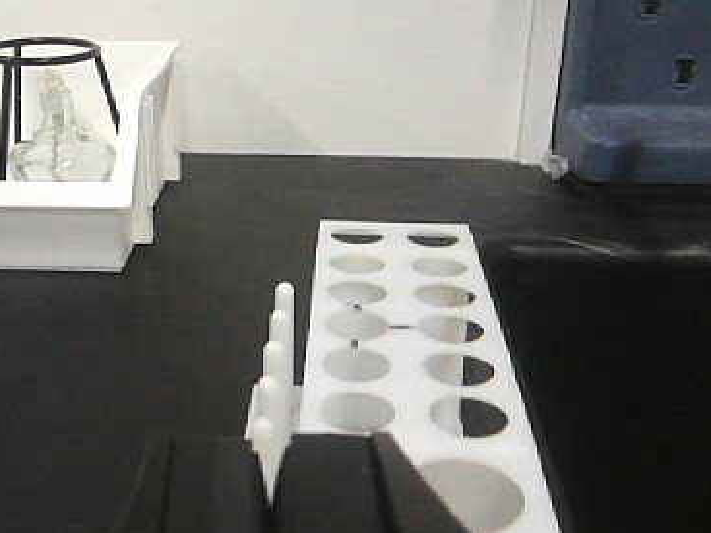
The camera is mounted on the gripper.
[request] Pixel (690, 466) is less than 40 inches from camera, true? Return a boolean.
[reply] true
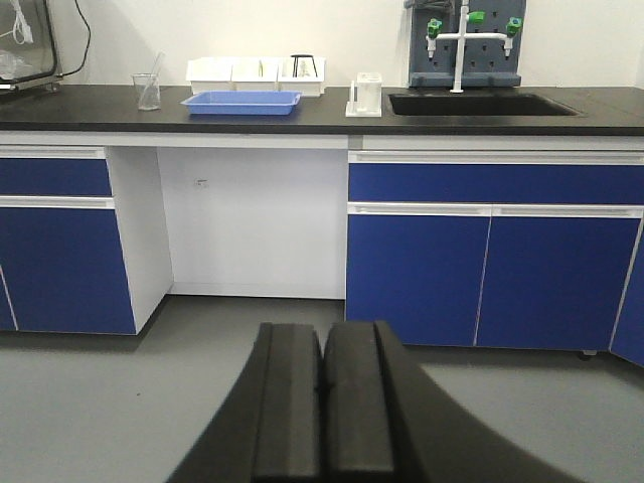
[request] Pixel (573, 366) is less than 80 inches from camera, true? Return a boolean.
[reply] true
